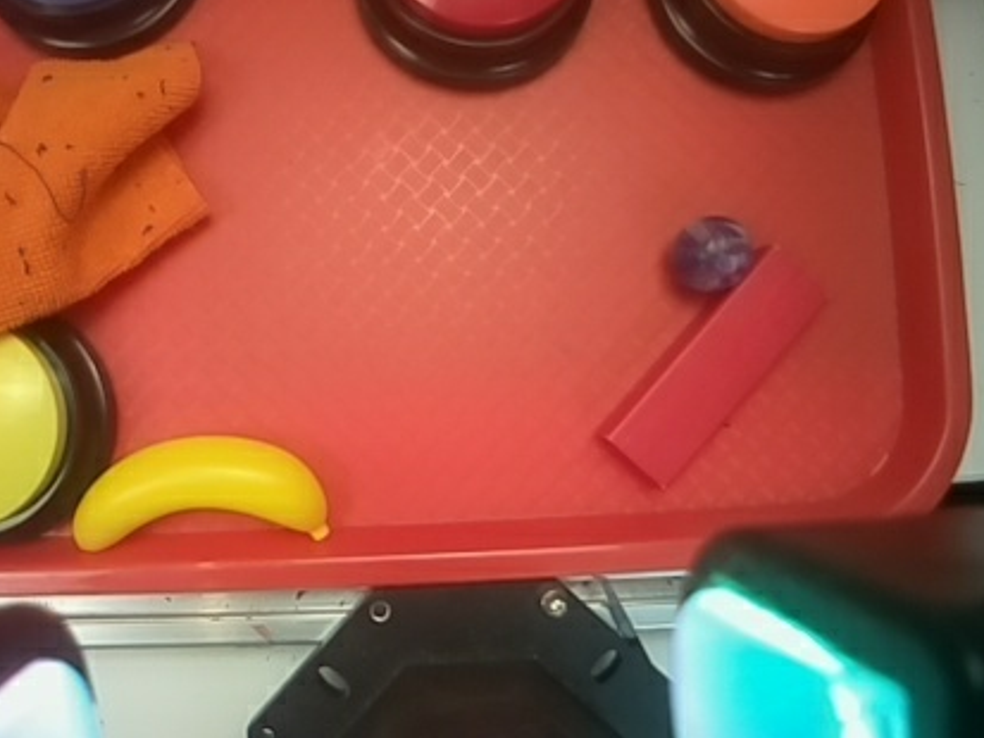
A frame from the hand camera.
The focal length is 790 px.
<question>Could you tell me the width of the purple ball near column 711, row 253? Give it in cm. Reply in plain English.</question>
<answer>Looks like 2.9 centimetres.</answer>
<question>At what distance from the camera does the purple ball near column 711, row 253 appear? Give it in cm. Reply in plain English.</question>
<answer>Its depth is about 25.9 centimetres.</answer>
